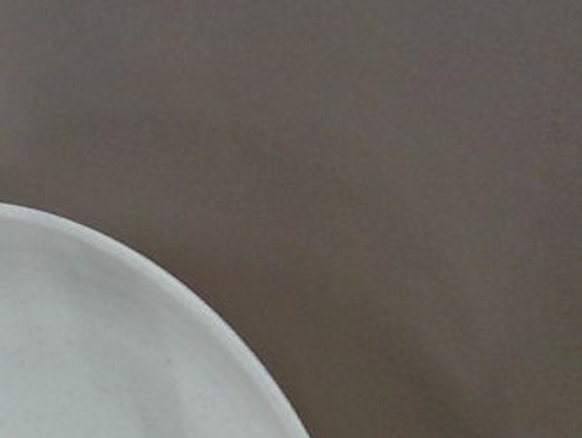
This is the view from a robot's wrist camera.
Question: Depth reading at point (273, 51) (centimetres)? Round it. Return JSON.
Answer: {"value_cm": 19}

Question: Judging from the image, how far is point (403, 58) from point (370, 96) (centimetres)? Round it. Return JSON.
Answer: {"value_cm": 1}

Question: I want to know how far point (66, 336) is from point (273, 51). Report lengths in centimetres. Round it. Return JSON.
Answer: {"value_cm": 9}

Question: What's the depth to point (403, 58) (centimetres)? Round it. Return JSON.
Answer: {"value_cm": 18}

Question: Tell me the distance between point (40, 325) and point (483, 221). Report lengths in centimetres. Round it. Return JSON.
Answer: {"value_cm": 12}

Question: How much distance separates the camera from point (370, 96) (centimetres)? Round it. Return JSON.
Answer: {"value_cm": 19}

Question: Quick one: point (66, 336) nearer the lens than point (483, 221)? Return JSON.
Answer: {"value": false}

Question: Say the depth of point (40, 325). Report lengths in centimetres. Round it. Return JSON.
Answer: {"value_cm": 21}

